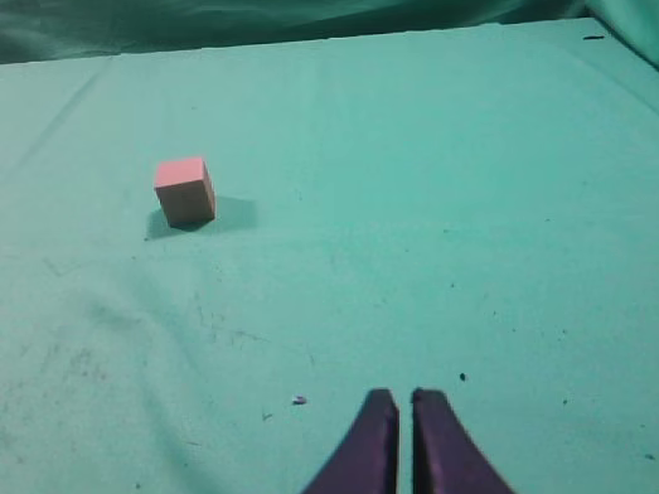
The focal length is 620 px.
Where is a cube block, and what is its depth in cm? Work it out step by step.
Location: (183, 187)
Edges: (180, 161), (189, 223)
Span in pixels = √((189 - 180)² + (223 - 161)²) = 63 px
Real span ≈ 4.1 cm
Depth = focal length × real span / span in pixels = 620 × 4.1 / 63 = 40.3 cm
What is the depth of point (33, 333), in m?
0.336
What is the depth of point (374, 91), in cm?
54.3
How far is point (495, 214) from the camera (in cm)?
38.8
